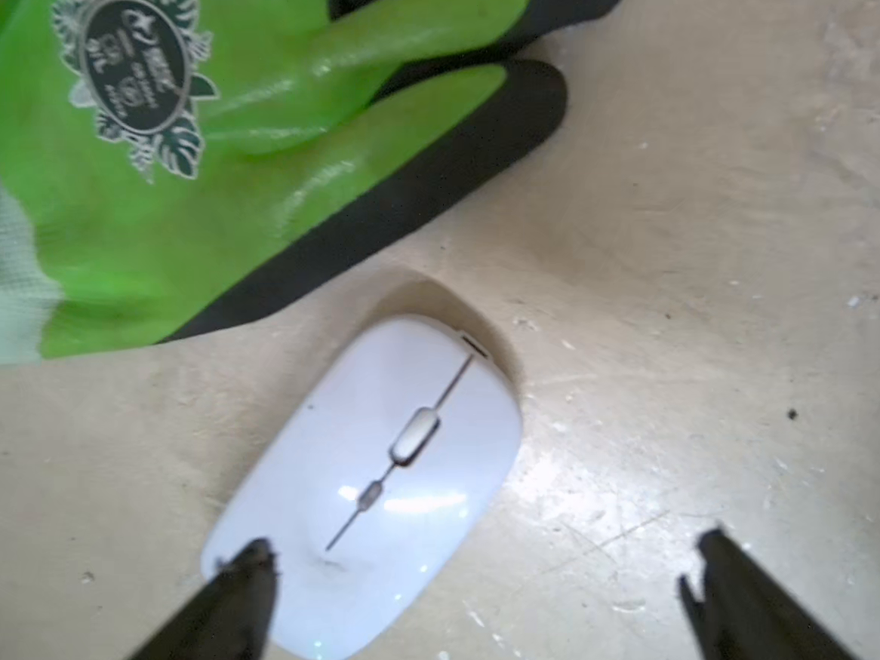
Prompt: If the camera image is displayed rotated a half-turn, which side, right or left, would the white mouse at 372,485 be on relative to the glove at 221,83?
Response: left

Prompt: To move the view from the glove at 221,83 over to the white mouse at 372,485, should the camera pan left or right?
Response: right

